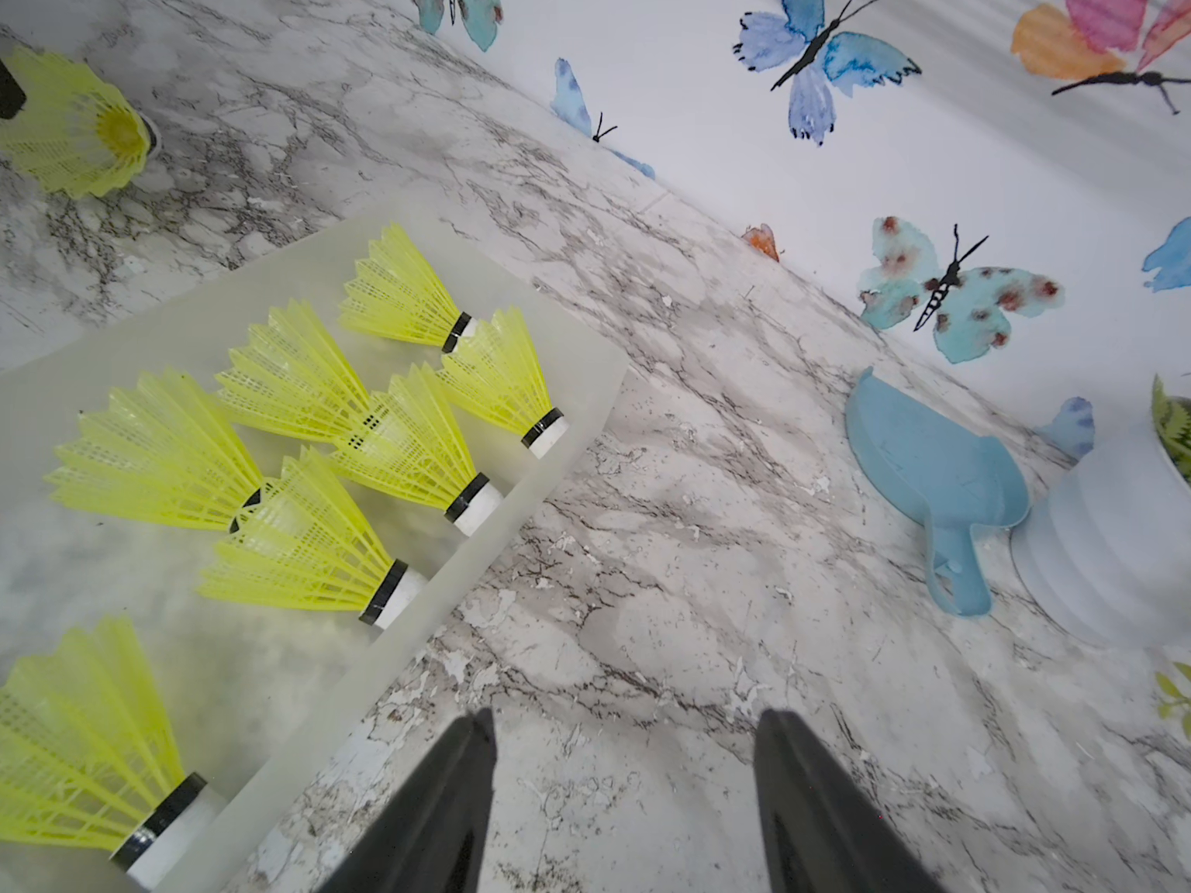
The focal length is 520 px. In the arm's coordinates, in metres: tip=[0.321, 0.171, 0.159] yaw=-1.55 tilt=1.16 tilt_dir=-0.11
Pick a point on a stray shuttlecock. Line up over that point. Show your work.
Stray shuttlecock: at (305, 556)
Spot straight below the gripper: (508, 827)
Gap right in the picture ≈ -0.091 m
Gap up in the picture ≈ 0.070 m
Picture right, in the arm's axes = (cos(yaw), sin(yaw)) = (cos(-1.55), sin(-1.55)) = (0.021, -1.000)
Picture up, in the arm's axes = (-sin(yaw), cos(yaw)) = (1.000, 0.021)
Move = gap right × picture right + gap up × picture up = -0.091 × (0.021, -1.000) + 0.070 × (1.000, 0.021) = (0.068, 0.092) m
Target = tip + move = (0.321, 0.171) + (0.068, 0.092) = (0.389, 0.263) m
Distance to move = √(0.068² + 0.092²) = 0.114 m
Lined up already (within 0.02 m)? 0.114 ≥ 0.02, so no
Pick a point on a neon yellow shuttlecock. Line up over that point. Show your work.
Neon yellow shuttlecock: at (77, 139)
Spot straight below the gripper: (508, 827)
Gap right in the picture ≈ -0.256 m
Gap up in the picture ≈ 0.252 m
Picture right, in the arm's axes = (cos(yaw), sin(yaw)) = (cos(-1.55), sin(-1.55)) = (0.021, -1.000)
Picture up, in the arm's axes = (-sin(yaw), cos(yaw)) = (1.000, 0.021)
Move = gap right × picture right + gap up × picture up = -0.256 × (0.021, -1.000) + 0.252 × (1.000, 0.021) = (0.247, 0.261) m
Target = tip + move = (0.321, 0.171) + (0.247, 0.261) = (0.568, 0.432) m
Distance to move = √(0.247² + 0.261²) = 0.359 m
Lined up already (within 0.02 m)? 0.359 ≥ 0.02, so no
